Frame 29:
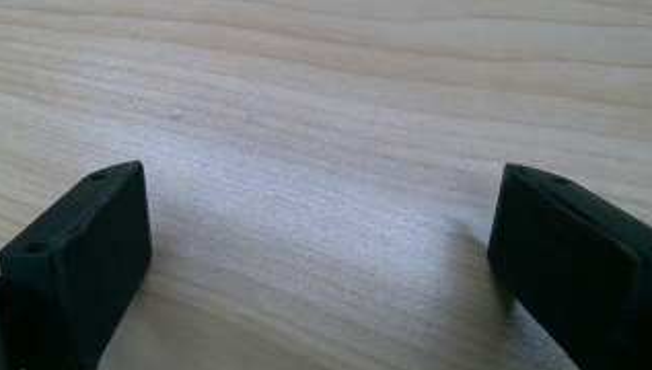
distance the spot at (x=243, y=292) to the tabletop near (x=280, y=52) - 7.0 centimeters.
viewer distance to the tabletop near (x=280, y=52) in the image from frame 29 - 12.8 centimeters.
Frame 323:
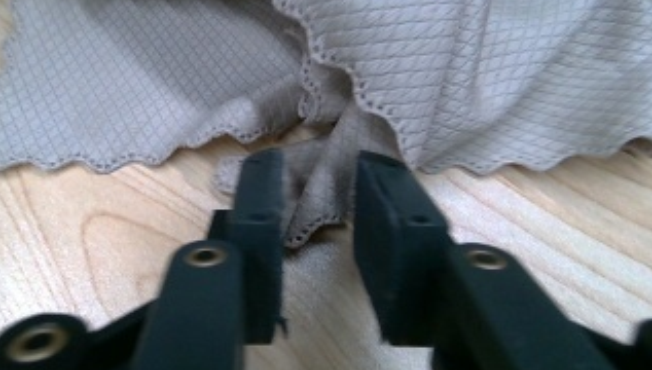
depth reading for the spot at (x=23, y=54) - 12.6 centimeters.
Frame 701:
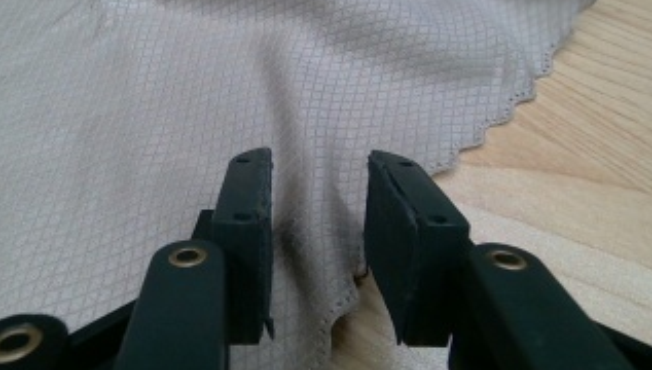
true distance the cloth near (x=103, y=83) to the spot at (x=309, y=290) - 9.0 centimeters.
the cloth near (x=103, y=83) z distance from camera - 12.8 centimeters.
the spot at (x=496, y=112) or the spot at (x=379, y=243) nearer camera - The spot at (x=379, y=243).
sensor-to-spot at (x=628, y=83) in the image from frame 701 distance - 14.8 centimeters.
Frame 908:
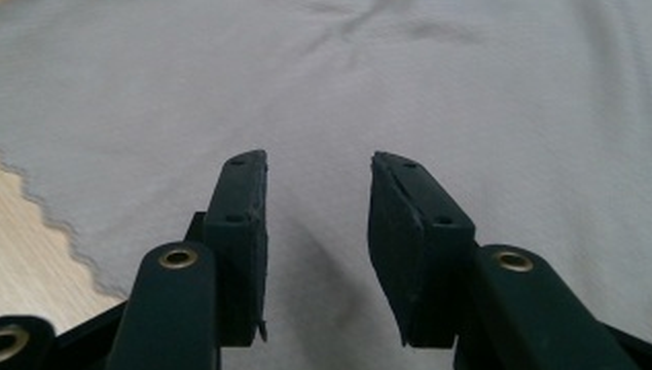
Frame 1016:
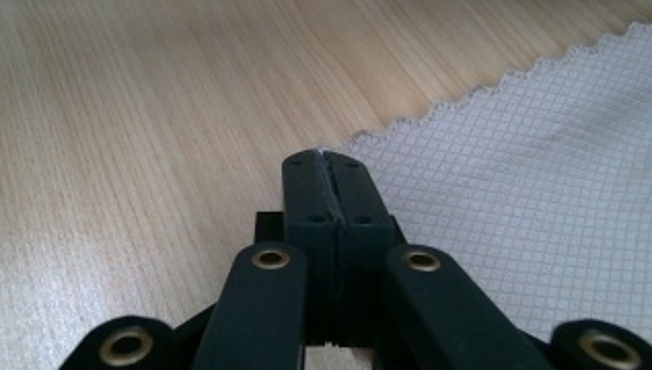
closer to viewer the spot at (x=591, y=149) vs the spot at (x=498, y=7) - The spot at (x=591, y=149).
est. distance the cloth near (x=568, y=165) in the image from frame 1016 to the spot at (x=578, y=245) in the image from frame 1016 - 2.8 centimeters.
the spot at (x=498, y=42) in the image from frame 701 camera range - 13.7 centimeters.
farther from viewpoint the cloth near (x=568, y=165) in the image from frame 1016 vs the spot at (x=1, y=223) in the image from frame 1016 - The cloth near (x=568, y=165) in the image from frame 1016.
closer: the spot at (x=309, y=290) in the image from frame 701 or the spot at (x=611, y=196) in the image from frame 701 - The spot at (x=309, y=290) in the image from frame 701.
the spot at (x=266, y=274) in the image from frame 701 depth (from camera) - 7.8 centimeters.
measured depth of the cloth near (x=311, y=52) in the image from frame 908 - 16.5 centimeters.
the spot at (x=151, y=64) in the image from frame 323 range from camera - 12.8 centimeters.
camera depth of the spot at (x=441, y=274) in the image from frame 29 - 10.3 centimeters.
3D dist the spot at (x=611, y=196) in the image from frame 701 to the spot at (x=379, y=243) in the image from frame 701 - 7.7 centimeters.
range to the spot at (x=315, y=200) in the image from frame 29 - 10.8 centimeters.
